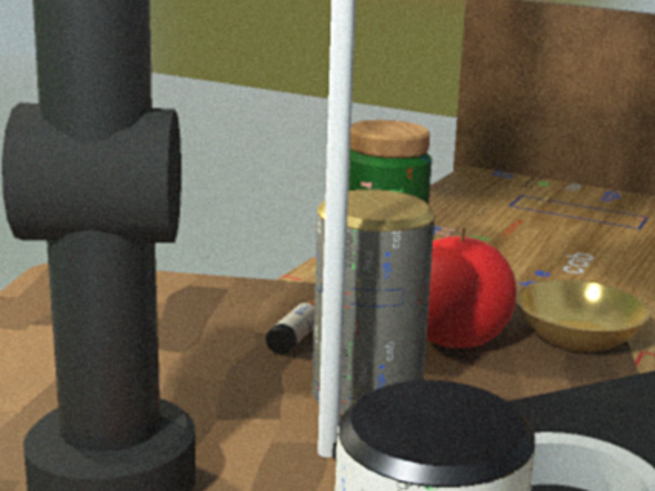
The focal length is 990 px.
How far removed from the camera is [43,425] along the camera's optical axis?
493 millimetres

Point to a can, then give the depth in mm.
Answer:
[379, 293], 538 mm

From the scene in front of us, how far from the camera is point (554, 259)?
84.2cm

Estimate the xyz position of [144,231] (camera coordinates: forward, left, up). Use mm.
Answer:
(436, 77, 6)

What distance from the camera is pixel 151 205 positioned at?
1.396 ft

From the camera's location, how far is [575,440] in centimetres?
48.7

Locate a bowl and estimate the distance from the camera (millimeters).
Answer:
[581, 311], 709 millimeters

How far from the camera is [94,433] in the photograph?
467 mm

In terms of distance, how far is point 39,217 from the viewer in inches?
16.83

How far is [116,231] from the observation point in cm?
43.6

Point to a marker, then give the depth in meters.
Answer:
(292, 328), 0.651 meters

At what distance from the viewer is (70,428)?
0.472 metres

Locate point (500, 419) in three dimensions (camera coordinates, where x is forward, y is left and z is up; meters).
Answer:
(0.326, -0.058, -0.058)
